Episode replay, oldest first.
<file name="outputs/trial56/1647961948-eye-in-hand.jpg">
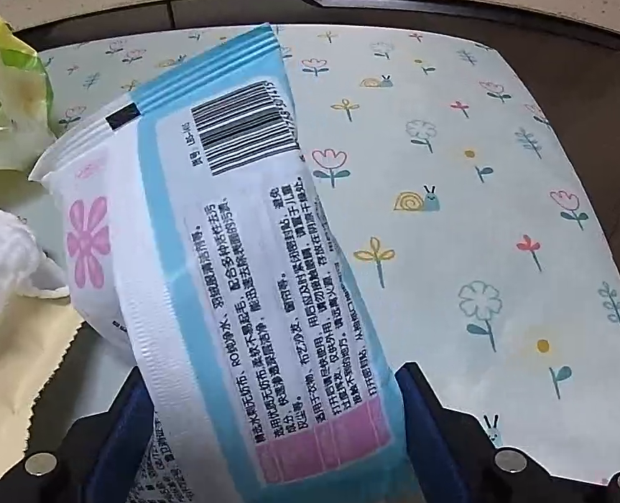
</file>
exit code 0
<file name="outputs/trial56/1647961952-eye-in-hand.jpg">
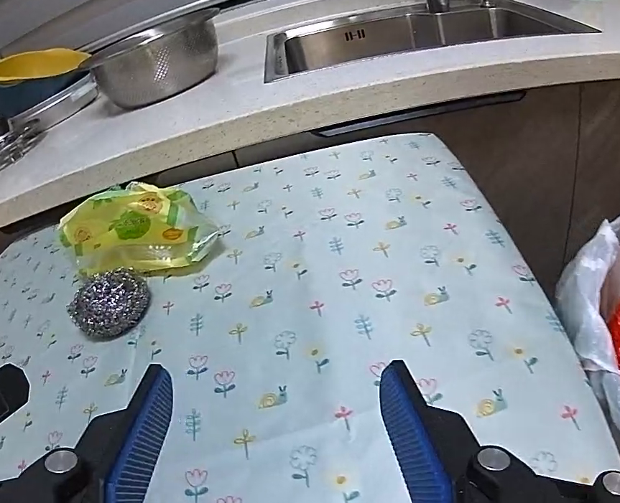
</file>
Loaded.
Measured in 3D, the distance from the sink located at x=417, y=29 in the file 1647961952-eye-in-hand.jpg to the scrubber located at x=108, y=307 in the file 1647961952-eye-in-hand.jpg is 885 millimeters.
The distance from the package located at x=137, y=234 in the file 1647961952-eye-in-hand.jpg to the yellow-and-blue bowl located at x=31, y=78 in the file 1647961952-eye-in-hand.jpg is 636 millimeters.
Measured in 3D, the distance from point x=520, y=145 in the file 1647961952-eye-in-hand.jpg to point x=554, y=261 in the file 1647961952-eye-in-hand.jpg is 261 millimeters.
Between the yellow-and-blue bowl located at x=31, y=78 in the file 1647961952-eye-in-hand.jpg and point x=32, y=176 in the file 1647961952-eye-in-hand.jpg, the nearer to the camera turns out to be point x=32, y=176 in the file 1647961952-eye-in-hand.jpg.
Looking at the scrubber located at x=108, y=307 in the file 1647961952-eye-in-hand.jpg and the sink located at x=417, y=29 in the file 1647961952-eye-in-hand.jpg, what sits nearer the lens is the scrubber.
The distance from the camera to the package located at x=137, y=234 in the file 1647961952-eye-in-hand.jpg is 410 millimeters.
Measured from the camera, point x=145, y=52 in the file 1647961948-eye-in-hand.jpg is 284 millimeters away.
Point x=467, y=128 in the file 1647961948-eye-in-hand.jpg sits 210 millimeters from the camera.
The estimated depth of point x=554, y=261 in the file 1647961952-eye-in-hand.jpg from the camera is 724 millimeters.
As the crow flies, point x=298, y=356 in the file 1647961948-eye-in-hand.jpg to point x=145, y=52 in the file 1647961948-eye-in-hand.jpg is 280 millimeters.
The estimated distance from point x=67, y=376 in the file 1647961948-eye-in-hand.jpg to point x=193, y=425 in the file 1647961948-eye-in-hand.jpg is 68 millimeters.
